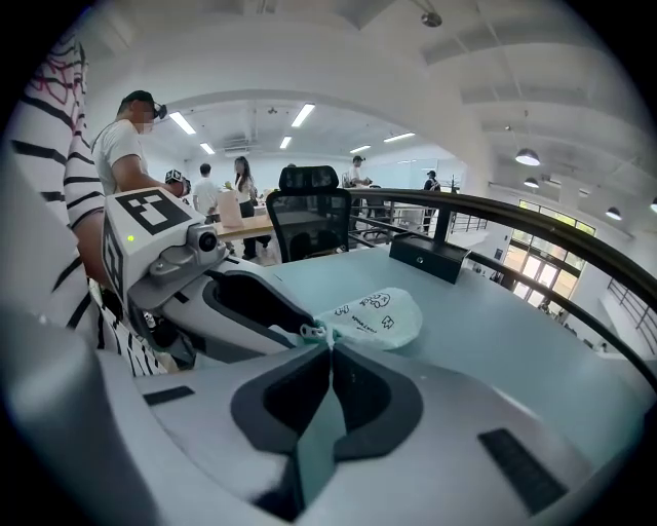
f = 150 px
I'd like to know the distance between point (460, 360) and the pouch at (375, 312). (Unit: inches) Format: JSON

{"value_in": 7}

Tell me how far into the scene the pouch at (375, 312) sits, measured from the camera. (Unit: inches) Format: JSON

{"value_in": 10}

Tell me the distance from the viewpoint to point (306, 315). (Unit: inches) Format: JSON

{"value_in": 5}

